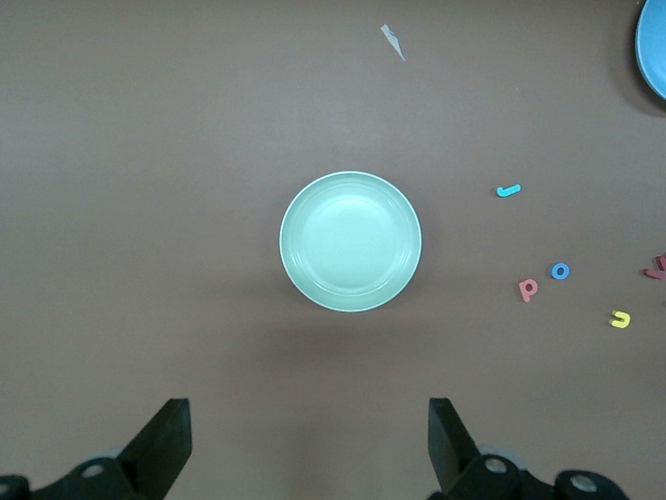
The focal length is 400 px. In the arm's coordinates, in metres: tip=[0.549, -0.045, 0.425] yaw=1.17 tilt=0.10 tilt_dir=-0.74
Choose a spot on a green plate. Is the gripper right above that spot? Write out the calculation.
Green plate: at (350, 231)
Where the gripper would land: (339, 244)
Gap right in the image: about 0.016 m
Gap up in the image: about 0.018 m
Image right, in the arm's axes = (cos(yaw), sin(yaw)) = (cos(1.17), sin(1.17)) = (0.390, 0.921)
Image up, in the arm's axes = (-sin(yaw), cos(yaw)) = (-0.921, 0.390)
Move = gap right * image right + gap up * image up = 0.016 * (0.390, 0.921) + 0.018 * (-0.921, 0.390) = (-0.010, 0.022) m
Target = tip + move = (0.549, -0.045) + (-0.010, 0.022) = (0.539, -0.023) m
Distance to move = sqrt((-0.010)^2 + 0.022^2) = 0.024 m
Lined up (within 0.02 m)? 0.024 >= 0.02, so no
